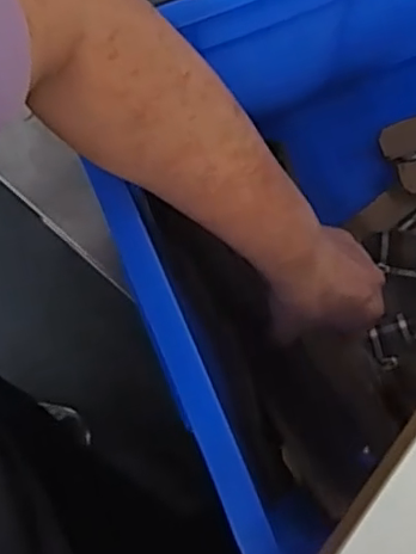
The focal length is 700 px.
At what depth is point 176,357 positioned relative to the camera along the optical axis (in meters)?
0.387

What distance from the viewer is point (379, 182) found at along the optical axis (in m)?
0.582

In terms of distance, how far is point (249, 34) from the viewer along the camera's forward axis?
1.442 feet

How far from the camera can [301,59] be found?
495 mm

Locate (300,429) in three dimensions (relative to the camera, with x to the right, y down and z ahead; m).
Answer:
(0.072, 0.116, 0.542)

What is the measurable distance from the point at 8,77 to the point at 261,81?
269 millimetres

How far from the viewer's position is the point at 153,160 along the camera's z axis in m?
0.355

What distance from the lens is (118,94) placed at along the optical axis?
32.5cm

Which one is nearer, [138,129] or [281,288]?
[138,129]

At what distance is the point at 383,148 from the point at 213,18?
0.236 m

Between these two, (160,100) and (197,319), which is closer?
(160,100)

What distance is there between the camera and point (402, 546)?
0.288 m

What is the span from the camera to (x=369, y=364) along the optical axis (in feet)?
1.672

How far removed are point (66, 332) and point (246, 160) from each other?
2.082ft

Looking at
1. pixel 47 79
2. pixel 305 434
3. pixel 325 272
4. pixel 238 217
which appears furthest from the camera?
pixel 305 434

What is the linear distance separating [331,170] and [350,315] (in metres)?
0.150

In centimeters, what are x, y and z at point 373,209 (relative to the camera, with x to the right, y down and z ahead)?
(14.0, -5.7, 57.5)

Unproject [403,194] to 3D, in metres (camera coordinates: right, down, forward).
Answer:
(0.166, -0.070, 0.575)

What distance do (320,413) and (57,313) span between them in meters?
0.513

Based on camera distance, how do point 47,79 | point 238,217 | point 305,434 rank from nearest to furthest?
point 47,79 < point 238,217 < point 305,434

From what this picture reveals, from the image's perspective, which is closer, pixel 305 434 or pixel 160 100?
pixel 160 100

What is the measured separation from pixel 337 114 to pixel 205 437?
322 mm

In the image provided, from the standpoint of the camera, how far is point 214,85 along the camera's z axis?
0.356 m
